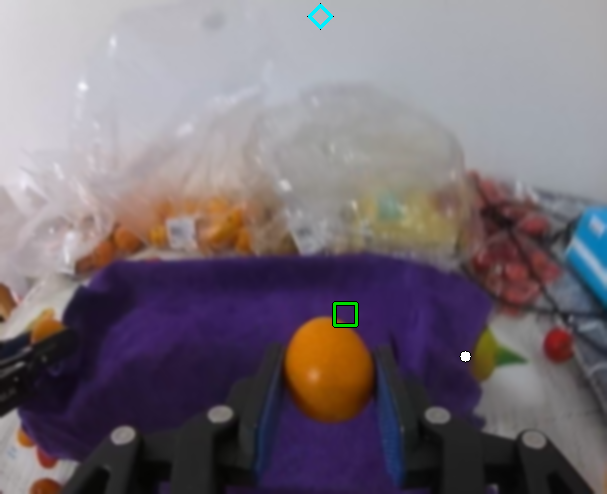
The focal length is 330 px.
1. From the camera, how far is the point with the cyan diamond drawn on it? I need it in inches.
12.4 inches
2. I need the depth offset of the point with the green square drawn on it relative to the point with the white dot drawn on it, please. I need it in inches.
2.5 inches
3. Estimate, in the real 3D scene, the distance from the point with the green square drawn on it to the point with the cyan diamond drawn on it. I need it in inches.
13.2 inches
